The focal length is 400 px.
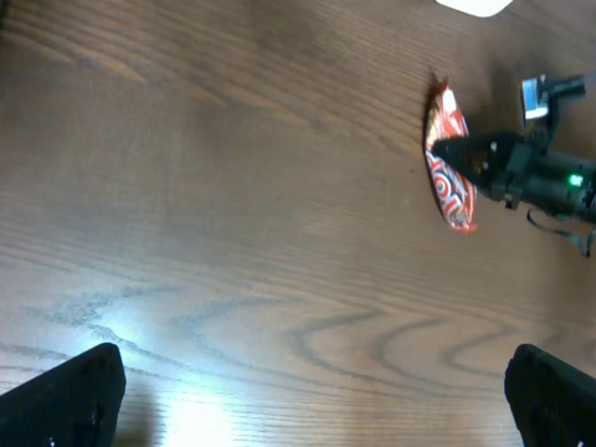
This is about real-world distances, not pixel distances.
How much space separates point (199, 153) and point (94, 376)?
0.324 meters

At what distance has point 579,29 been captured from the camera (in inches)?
20.89

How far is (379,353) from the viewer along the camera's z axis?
1.477 feet

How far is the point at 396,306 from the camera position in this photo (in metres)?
0.456

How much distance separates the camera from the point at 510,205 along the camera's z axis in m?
0.438

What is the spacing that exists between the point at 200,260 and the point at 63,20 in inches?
9.64

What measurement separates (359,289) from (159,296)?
206 mm

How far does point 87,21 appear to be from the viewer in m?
0.366

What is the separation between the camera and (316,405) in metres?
0.430

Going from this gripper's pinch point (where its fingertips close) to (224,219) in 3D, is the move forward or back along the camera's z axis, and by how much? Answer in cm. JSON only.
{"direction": "forward", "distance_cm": 30.6}

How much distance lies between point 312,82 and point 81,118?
224 millimetres

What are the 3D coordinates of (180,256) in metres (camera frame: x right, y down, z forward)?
(-0.112, 0.031, 0.390)

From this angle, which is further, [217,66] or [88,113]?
[217,66]

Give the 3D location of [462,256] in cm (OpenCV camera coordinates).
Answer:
(19.9, 4.0, 48.0)

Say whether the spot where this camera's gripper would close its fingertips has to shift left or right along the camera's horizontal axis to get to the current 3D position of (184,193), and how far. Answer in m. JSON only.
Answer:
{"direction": "left", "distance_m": 0.111}

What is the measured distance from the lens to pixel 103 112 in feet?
1.215

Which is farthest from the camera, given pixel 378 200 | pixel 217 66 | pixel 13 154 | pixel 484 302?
pixel 484 302

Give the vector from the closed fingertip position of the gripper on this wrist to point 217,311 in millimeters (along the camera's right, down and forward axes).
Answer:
(-81, 52, 305)

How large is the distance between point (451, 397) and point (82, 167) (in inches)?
18.62

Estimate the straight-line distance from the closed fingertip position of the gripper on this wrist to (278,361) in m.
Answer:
0.341

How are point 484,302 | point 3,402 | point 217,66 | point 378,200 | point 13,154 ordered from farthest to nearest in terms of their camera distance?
point 484,302, point 378,200, point 217,66, point 13,154, point 3,402

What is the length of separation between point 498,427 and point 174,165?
50.0 cm

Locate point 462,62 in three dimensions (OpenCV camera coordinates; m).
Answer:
(0.198, -0.194, 0.477)

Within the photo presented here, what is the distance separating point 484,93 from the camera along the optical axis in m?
0.487

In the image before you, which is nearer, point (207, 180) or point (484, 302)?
point (207, 180)

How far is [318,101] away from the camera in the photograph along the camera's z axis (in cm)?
42.7
